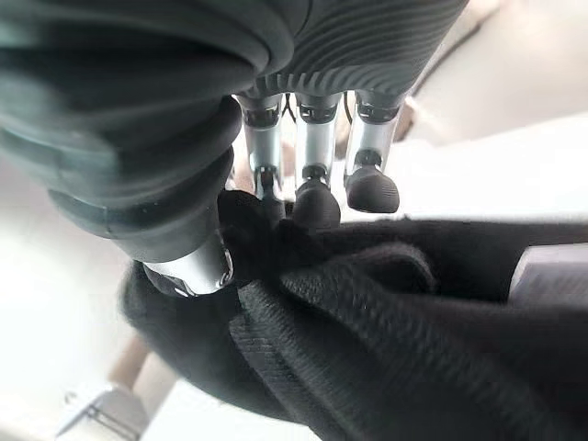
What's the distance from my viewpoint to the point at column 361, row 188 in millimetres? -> 142mm
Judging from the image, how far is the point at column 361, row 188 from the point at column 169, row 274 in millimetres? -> 98mm
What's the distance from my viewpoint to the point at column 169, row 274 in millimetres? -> 86mm
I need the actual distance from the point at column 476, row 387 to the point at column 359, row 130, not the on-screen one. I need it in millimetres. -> 112mm
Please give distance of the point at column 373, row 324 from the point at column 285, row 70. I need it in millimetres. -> 76mm
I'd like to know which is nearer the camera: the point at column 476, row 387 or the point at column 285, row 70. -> The point at column 476, row 387
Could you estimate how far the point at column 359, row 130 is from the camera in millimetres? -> 140mm
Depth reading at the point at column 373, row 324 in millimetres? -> 76mm
